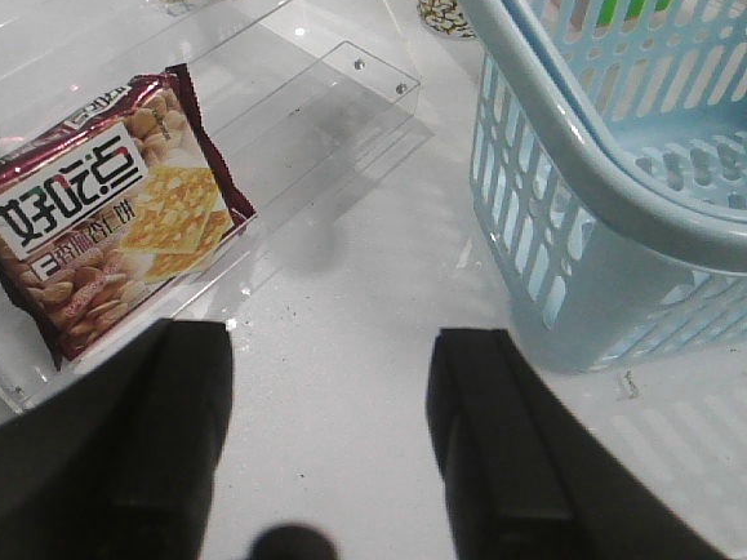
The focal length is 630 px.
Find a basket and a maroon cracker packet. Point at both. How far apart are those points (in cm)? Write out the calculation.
Basket: at (610, 146), depth ≈ 23.6 cm
Maroon cracker packet: at (120, 201), depth ≈ 34.4 cm
Offset in the image plane ≈ 21.9 cm
Depth offset = 34.4 − 23.6 = 10.8 cm
Straight-line distance = √(offset in the image plane² + depth offset²) = √(21.9² + 10.8²) = 24.4 cm
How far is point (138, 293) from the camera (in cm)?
37.3
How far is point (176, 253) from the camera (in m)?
0.38
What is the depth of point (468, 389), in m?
0.10
